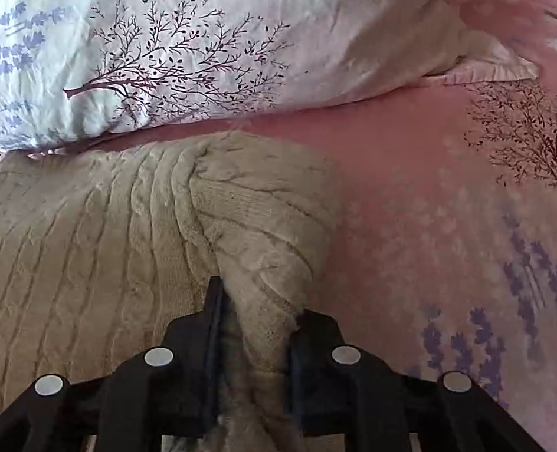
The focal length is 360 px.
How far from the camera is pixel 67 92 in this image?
194 millimetres

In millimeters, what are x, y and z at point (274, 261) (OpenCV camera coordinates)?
(-1, 12, 123)

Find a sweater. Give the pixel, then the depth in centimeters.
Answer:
(47, 260), 15.2 centimeters

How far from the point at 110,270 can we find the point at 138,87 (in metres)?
0.12

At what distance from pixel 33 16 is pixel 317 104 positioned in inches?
7.44

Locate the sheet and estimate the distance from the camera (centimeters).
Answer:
(549, 254), 14.7 centimeters

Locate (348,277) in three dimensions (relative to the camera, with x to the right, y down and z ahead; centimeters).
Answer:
(3.3, 2.4, 16.7)

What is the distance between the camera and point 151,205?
0.17m

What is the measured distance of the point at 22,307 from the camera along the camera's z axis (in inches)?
5.33

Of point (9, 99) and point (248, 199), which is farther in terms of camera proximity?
point (9, 99)

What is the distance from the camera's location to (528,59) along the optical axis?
0.23m

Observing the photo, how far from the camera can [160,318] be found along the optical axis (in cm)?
12.8

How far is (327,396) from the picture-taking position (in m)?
0.08

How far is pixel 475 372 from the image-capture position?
5.07 inches

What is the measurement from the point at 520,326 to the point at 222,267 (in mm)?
133

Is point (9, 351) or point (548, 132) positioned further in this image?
point (548, 132)

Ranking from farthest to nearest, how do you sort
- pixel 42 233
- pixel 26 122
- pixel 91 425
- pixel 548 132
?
pixel 26 122 → pixel 548 132 → pixel 42 233 → pixel 91 425

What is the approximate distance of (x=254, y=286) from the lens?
0.379 feet

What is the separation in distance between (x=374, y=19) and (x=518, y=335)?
6.95 inches
